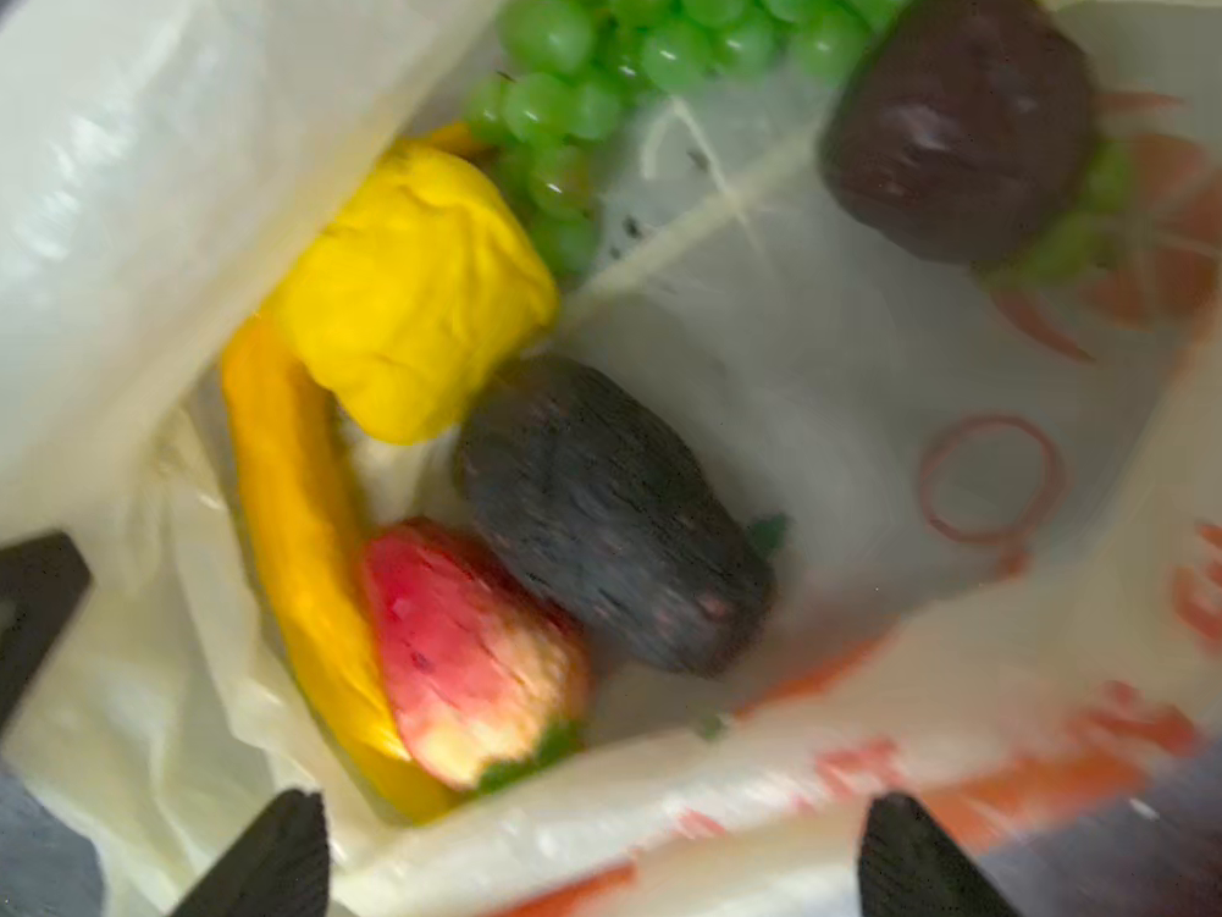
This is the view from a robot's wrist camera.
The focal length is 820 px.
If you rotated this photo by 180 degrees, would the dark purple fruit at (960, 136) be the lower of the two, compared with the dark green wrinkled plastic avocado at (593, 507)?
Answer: Yes
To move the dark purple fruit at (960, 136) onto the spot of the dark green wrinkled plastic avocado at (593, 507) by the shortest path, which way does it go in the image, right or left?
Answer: Left
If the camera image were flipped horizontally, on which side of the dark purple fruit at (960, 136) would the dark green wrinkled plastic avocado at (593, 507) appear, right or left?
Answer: Right
